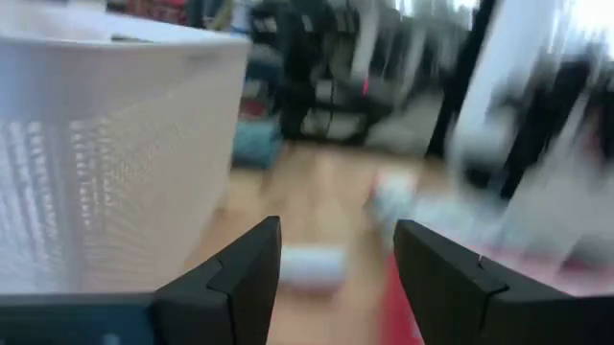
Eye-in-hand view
Which direction and how far sideways to align the fingertips with the white roll at (312, 271)? Reply in plain English.
That's 8 millimetres to the left.
Compute the distance along the gripper's forward axis from the finger tips to the white roll at (312, 271). Reply in plain English.
Looks like 162 millimetres.
